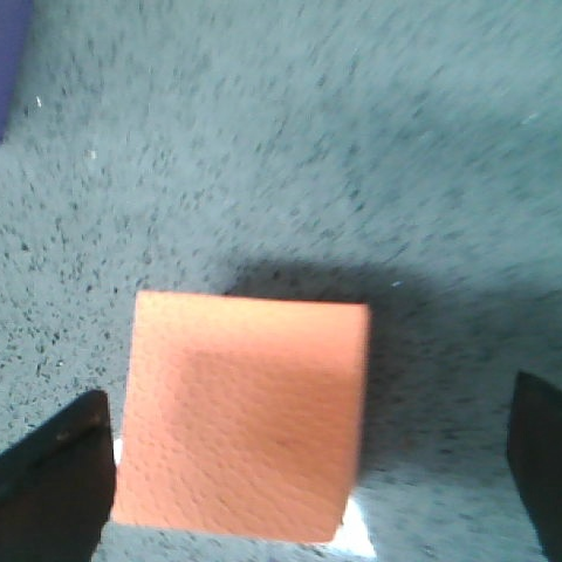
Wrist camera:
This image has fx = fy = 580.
Question: I'd like to know the width of the orange cube at (240, 415). Answer in centimetres.
Answer: 5.9

Question: How far off is the orange cube at (240, 415) from whoever took this picture? Answer in centimetres.
Answer: 14.3

